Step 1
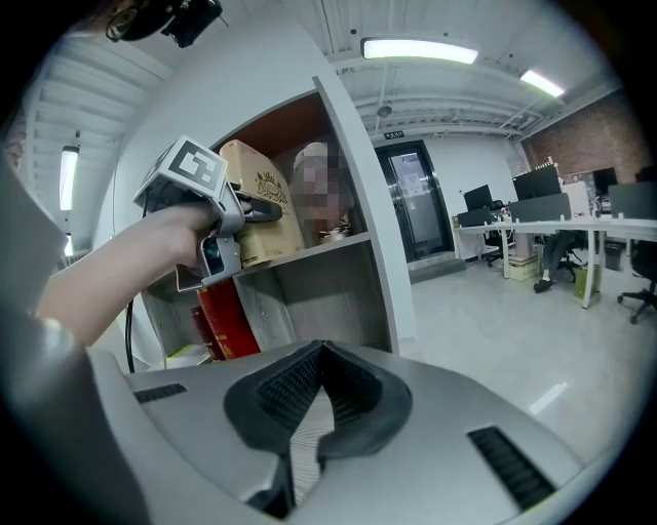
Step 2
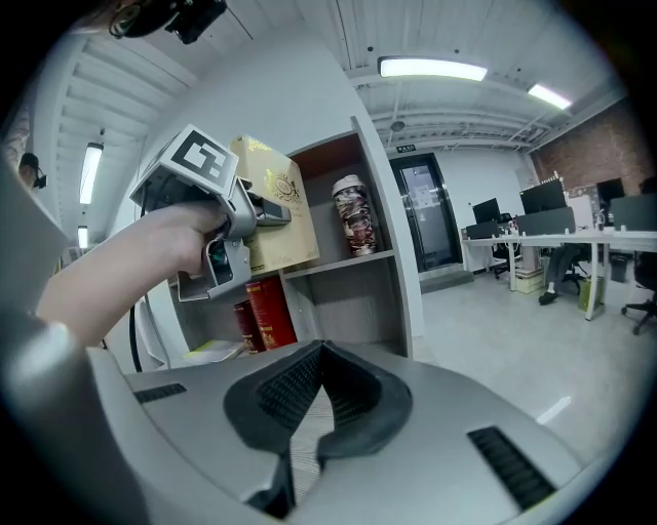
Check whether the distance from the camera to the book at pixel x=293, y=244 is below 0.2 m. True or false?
False.
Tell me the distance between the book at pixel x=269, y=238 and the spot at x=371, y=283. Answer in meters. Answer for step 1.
0.239 m.
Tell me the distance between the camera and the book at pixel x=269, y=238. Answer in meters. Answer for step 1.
0.244 m.
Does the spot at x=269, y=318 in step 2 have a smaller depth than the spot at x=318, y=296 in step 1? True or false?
True.
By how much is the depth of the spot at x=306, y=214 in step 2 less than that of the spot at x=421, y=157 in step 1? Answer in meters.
1.980 m.
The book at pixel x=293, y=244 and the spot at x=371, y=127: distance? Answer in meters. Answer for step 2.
0.464 m.
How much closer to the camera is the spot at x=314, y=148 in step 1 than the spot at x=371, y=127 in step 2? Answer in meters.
0.150 m.
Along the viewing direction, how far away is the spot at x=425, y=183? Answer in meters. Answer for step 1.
2.371 m.
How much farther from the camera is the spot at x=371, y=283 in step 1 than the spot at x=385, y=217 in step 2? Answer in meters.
0.069 m.
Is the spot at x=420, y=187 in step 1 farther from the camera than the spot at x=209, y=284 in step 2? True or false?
True.
